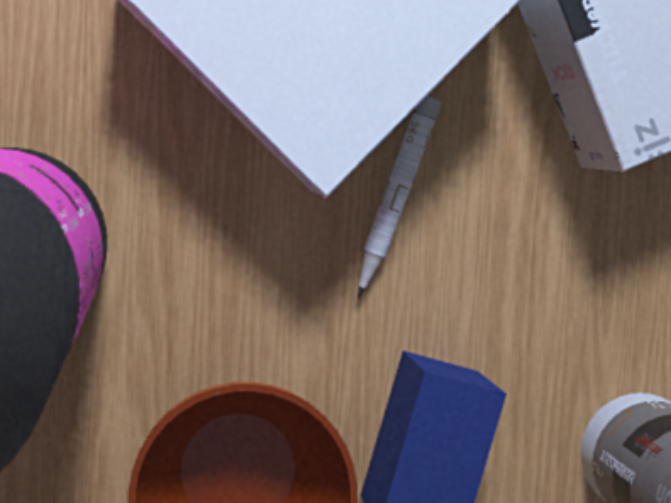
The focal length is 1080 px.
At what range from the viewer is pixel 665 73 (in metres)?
0.471

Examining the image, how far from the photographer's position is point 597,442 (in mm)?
521

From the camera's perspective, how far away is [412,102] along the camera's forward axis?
451 millimetres

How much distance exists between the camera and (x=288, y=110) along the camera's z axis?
444 millimetres

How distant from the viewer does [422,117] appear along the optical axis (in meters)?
0.497

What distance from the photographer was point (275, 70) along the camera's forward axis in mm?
441

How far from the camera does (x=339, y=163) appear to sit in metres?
0.450
